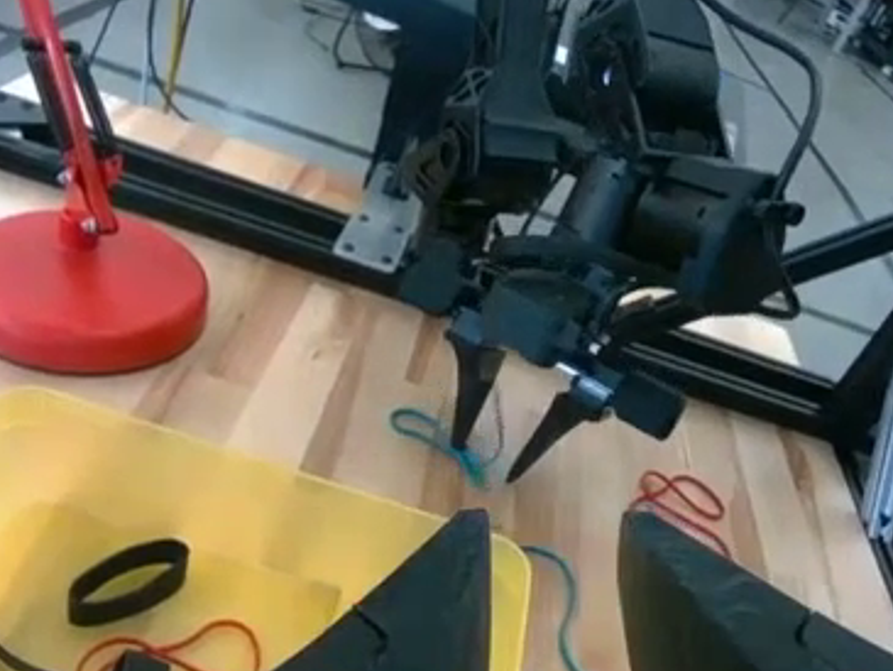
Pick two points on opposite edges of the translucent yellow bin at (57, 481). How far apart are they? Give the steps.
Actual size: about 12.2 cm
Edges: (10, 393), (74, 665)
Size in the image = sqrt((74 - 10)^2 + (665 - 393)^2) = 279 px
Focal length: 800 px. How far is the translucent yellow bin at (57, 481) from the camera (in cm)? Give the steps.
Distance = focal length * actual size / size in the image = 800 * 12.2 / 279 = 35.0 cm
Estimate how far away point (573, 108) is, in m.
0.542
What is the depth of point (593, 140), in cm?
48.5
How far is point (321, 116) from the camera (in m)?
2.992
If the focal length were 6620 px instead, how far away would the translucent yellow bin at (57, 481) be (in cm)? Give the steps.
Distance = focal length * actual size / size in the image = 6620 * 12.2 / 279 = 289.5 cm
